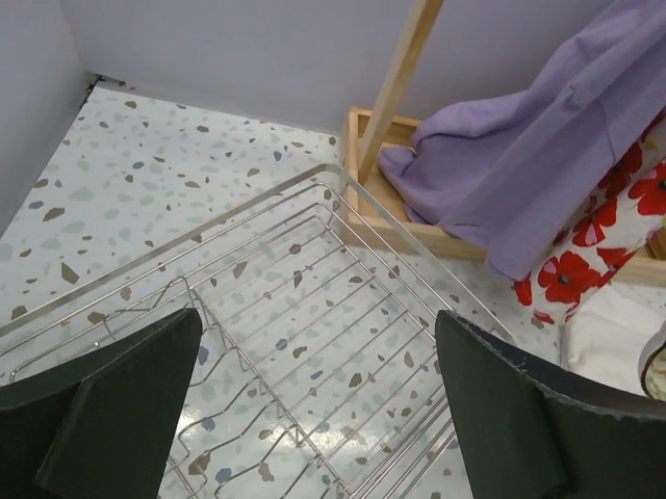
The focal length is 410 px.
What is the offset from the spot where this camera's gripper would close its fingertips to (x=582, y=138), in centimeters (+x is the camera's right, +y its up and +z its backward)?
(21.3, 12.0, -19.0)

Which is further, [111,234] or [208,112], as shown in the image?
[208,112]

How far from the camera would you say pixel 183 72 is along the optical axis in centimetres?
63.5

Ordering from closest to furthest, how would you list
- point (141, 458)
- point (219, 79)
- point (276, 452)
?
point (141, 458), point (276, 452), point (219, 79)

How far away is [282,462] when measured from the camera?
0.41 m

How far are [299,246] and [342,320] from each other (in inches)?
4.67

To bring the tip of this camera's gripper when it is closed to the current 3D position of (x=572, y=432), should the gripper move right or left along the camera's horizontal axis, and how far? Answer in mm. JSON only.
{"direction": "right", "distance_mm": 45}

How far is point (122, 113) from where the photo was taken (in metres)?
0.61

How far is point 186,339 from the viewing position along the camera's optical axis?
0.13 metres

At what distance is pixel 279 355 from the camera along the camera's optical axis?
0.47 metres

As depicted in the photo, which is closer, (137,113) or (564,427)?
(564,427)

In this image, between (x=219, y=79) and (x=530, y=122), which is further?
(x=219, y=79)

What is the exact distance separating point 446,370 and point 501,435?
0.04m

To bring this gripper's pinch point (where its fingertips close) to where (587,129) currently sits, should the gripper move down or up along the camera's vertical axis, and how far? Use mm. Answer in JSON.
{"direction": "up", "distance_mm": 126}

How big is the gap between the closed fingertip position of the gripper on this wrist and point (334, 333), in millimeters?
357

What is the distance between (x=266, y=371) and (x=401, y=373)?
160 millimetres

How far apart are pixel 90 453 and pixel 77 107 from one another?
2.287ft

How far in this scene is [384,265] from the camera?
1.865ft

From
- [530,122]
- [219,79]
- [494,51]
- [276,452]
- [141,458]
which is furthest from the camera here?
[219,79]

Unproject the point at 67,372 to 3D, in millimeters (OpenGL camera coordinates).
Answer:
(-60, -26, -88)

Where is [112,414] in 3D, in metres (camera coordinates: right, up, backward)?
(-0.051, -0.036, -0.091)

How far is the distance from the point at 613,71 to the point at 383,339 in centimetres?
35.4

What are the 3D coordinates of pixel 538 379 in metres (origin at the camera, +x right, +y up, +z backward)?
(0.041, -0.026, -0.083)

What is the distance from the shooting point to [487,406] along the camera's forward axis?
0.10 metres

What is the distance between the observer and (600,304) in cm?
59.2

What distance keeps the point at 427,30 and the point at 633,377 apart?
511 mm

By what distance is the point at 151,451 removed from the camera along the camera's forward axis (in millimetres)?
109
